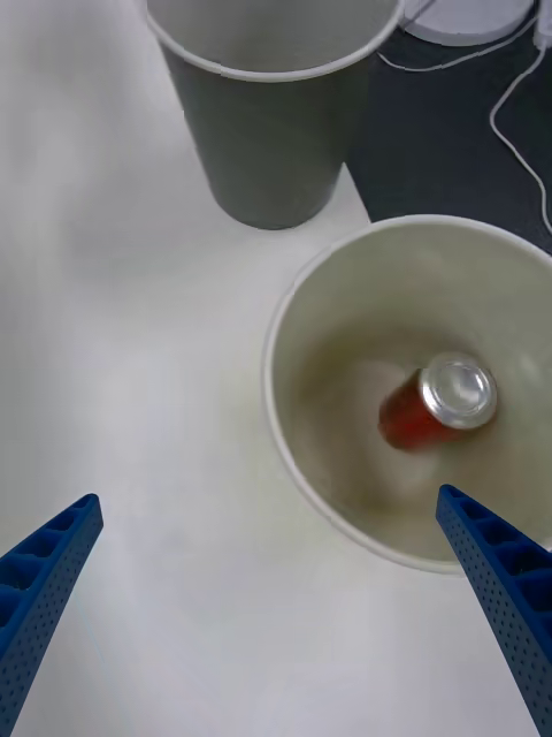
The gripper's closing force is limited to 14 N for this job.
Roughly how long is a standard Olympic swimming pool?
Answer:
50 metres
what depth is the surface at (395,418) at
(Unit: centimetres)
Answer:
40.7cm
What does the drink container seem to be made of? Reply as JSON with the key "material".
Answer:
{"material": "metal"}
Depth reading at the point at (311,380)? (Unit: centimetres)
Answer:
43.9cm
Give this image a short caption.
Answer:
Gripper view of two round bins
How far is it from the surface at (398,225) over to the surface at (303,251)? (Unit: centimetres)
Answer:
26.7cm
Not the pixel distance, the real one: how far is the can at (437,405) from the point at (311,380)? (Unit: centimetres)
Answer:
13.6cm
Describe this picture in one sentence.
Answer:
Two open round bins stand on a pale surface, one with a red and silver can inside, with two blue gripper fingers reaching in from the sides.
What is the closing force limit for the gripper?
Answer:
The closing force is limited to 14 N.
